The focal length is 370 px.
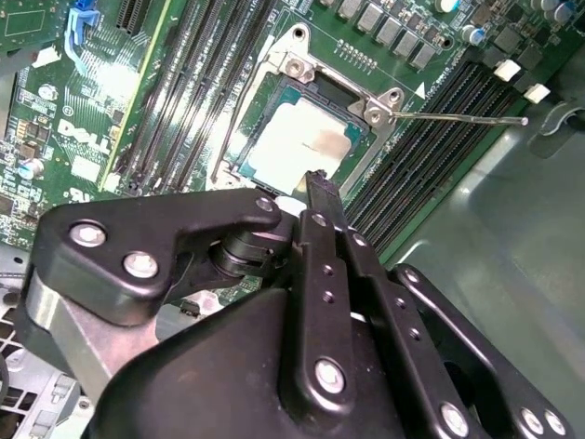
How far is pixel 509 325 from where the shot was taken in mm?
152

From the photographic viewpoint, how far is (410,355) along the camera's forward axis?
8.0cm

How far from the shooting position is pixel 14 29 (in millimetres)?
118

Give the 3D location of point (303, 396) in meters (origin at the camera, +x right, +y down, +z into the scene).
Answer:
(0.002, 0.029, 0.061)

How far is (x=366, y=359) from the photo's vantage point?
0.279 feet

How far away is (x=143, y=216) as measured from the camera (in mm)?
85

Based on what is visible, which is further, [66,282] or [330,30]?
[330,30]

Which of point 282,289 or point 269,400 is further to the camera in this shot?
point 282,289

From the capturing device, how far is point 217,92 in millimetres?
177

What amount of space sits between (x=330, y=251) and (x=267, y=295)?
0.027 metres

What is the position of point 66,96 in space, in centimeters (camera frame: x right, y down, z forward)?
(-11.0, -6.0, 17.6)

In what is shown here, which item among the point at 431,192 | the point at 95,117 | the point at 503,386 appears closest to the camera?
the point at 503,386

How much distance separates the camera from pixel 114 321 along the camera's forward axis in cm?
6.9

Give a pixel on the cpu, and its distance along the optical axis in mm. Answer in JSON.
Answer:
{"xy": [294, 144], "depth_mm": 186}

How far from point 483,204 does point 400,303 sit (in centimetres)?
12.2

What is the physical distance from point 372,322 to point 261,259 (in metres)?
0.038

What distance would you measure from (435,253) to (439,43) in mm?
109

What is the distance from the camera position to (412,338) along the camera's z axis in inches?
3.40
